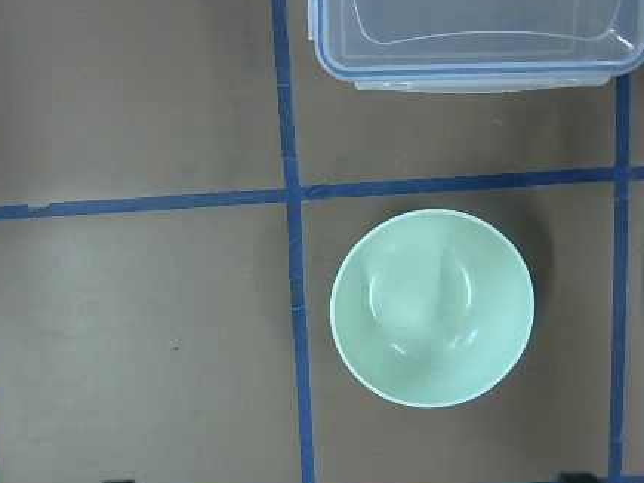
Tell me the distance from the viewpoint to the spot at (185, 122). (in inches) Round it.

It's roughly 19 inches from the lens.

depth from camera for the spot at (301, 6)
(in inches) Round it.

It's roughly 19 inches from the lens.

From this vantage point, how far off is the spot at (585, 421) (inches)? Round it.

21 inches, roughly.

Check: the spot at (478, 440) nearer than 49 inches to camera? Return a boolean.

True

